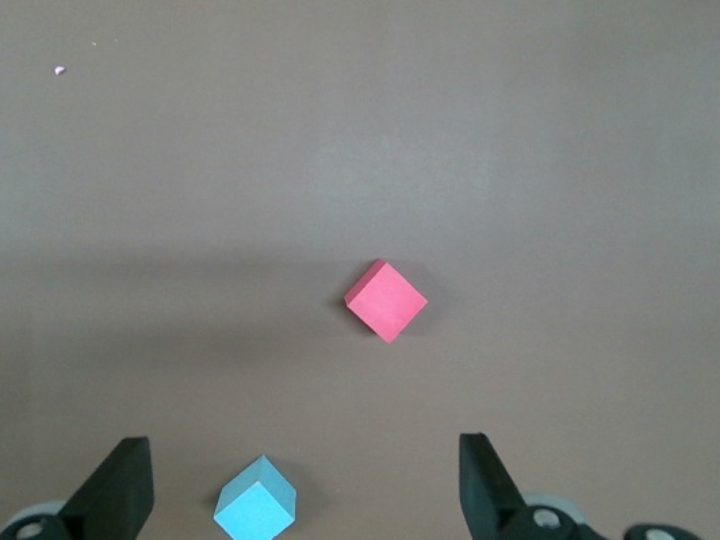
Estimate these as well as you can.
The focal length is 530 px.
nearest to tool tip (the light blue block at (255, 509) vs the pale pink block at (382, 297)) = The pale pink block
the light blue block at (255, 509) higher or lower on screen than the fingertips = Lower
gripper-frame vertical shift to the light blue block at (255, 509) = 24.8 cm down
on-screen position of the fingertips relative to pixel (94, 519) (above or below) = Above
